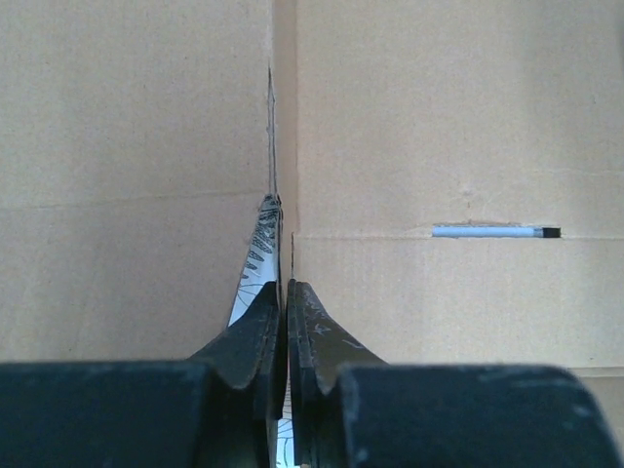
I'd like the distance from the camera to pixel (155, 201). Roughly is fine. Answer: 7 in.
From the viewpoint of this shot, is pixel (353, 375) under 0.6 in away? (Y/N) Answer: N.
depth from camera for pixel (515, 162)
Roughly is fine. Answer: 8 in.
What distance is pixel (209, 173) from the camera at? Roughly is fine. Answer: 7 in.
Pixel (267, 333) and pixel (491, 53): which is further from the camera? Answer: Pixel (491, 53).
